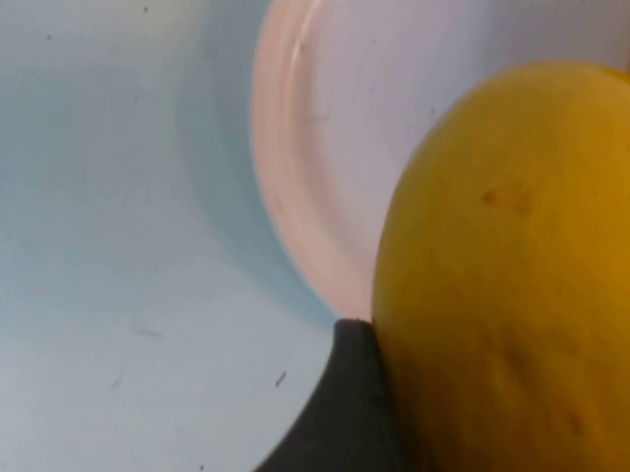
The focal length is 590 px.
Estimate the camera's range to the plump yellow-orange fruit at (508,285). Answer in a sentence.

Looking through the camera, the plump yellow-orange fruit at (508,285) is about 0.077 meters away.

